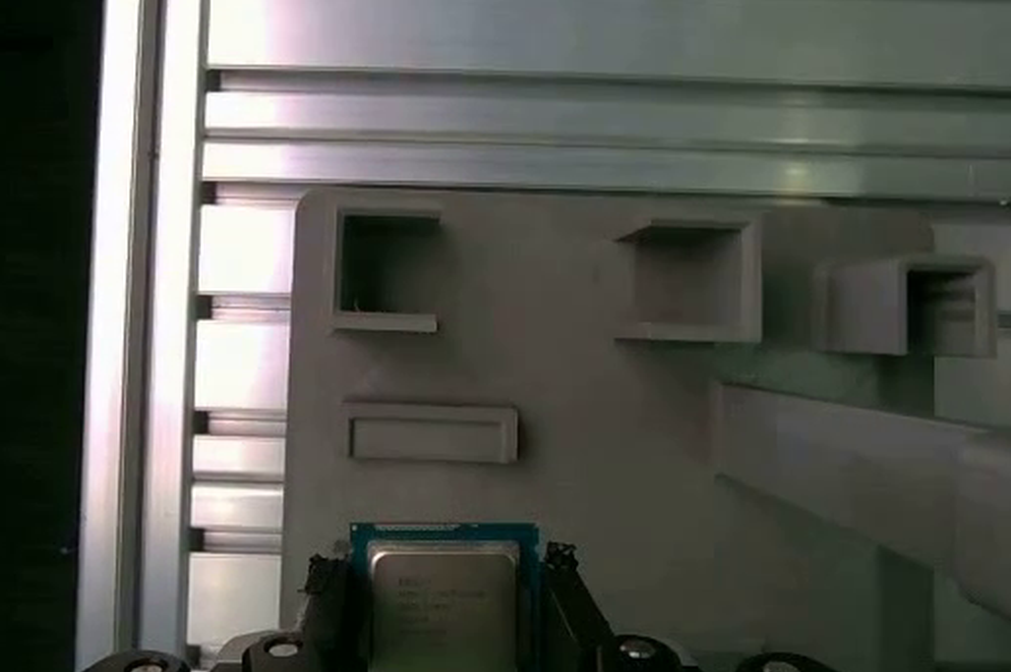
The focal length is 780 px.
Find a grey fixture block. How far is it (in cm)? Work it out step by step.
Location: (384, 431)
Endpoints: (346, 430), (515, 435)
Size in the image = √((515 - 346)² + (435 - 430)²) = 169 px
True size ≈ 5.4 cm
Depth = focal length × true size / size in the image = 780 × 5.4 / 169 = 24.9 cm
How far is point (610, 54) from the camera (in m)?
0.27
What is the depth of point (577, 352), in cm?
26.1
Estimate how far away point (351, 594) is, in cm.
14.3
